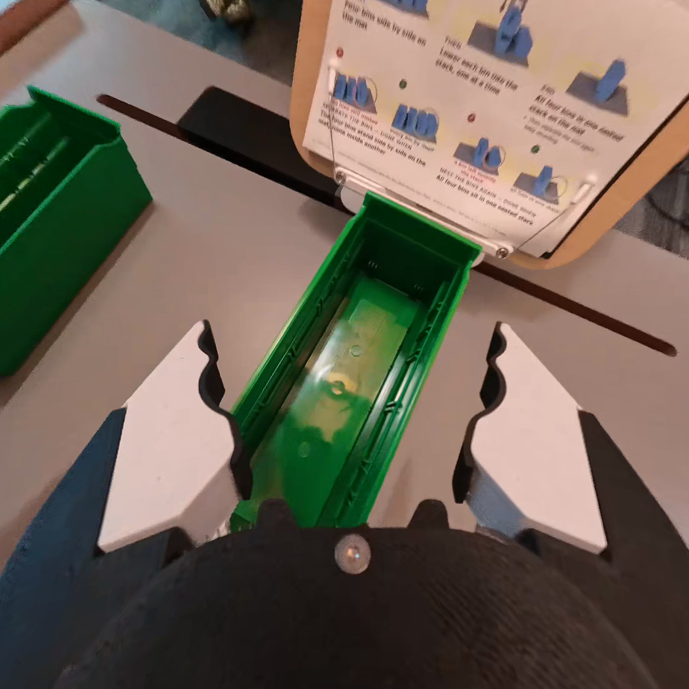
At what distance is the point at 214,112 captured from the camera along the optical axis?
1.521 feet

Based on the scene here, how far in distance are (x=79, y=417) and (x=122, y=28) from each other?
0.610m

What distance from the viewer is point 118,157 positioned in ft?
1.108

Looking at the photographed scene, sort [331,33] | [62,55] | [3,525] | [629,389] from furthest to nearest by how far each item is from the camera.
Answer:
[62,55] → [629,389] → [3,525] → [331,33]

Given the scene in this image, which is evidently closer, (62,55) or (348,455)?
(348,455)

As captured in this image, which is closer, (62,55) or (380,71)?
(380,71)

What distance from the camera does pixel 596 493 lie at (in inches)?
2.42

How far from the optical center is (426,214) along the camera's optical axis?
0.319m

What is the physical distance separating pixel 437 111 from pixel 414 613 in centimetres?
34.8

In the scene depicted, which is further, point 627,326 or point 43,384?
point 627,326

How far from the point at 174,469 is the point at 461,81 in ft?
1.124

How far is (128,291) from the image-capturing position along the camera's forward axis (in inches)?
14.96

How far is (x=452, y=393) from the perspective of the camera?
38.0cm

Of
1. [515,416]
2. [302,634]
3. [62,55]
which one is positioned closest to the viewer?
[302,634]

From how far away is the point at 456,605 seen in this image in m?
0.044

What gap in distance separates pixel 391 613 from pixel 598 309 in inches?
21.07

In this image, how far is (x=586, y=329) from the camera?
1.377ft

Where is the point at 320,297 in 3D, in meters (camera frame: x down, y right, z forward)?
(-0.038, -0.019, 0.248)

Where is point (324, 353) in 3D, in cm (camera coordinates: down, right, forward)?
(0.8, -2.0, 31.3)

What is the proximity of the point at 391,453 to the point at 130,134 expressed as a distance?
21.85 inches

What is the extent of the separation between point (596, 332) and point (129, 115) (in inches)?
29.21

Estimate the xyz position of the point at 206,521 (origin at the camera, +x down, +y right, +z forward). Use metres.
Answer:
(0.037, -0.029, 0.065)

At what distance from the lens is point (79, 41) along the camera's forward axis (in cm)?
47.8
